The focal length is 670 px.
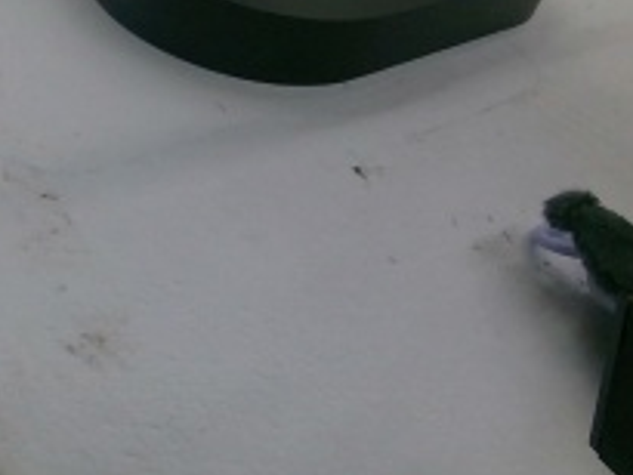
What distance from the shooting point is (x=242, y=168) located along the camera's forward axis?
0.763 feet

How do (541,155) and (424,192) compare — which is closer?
(424,192)

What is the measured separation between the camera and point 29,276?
0.554 feet

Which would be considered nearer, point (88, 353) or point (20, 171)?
point (88, 353)

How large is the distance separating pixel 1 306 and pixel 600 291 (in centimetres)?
17.7

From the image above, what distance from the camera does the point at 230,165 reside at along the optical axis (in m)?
0.232

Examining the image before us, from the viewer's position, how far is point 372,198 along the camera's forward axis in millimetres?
246

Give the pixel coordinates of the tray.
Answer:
(325, 16)

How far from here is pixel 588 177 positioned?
0.310 m

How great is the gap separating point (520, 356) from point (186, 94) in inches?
5.84

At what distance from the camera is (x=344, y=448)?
0.167 metres

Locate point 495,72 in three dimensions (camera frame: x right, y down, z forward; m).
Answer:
(0.086, -0.081, 0.355)

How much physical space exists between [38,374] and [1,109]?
4.11 inches

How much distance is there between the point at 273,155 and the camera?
244 millimetres

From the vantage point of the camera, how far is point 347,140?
0.267 m

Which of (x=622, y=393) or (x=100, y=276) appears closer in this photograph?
(x=622, y=393)

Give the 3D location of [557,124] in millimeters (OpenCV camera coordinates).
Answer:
(109, -52, 335)
